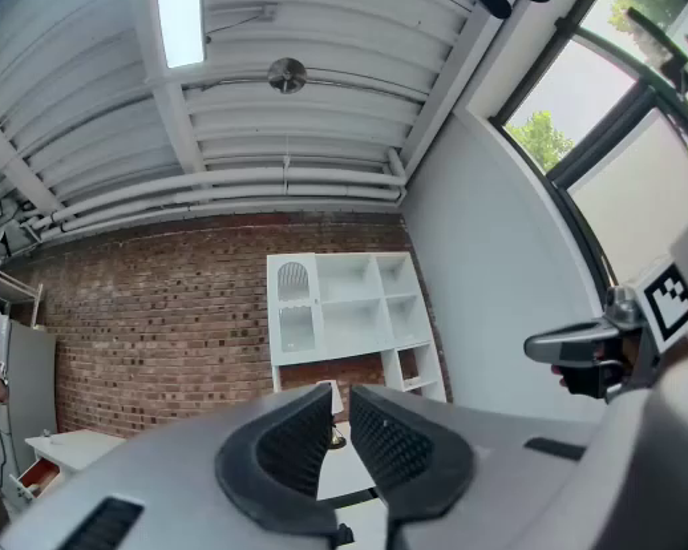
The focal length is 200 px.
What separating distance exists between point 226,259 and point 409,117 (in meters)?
1.999

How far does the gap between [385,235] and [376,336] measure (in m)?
1.012

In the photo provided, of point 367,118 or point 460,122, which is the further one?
point 367,118

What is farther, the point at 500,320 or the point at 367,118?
the point at 367,118

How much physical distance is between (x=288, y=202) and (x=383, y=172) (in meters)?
1.074

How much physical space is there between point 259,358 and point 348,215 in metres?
1.479

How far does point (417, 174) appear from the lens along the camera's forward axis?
184.5 centimetres

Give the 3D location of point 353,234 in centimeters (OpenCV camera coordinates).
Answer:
(9.3, -37.7, 184.4)

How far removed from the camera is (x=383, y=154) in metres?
1.849

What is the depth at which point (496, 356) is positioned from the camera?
1.096m

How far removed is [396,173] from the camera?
67.43 inches

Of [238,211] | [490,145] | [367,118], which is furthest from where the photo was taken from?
[238,211]

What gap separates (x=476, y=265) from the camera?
1.287 meters

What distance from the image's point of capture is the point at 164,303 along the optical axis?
122.7 cm

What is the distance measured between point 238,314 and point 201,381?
54.5cm

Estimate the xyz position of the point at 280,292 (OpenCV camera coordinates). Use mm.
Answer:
(-368, 103, 1135)

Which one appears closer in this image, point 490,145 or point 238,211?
point 490,145

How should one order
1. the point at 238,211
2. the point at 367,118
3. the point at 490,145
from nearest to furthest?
the point at 490,145 → the point at 367,118 → the point at 238,211

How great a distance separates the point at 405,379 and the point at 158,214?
2476 mm

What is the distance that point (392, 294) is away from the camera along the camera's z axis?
1584 millimetres

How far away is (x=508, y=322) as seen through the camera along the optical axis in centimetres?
104.0

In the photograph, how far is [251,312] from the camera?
1.357m

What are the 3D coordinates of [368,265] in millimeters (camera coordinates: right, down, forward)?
(180, -73, 1457)
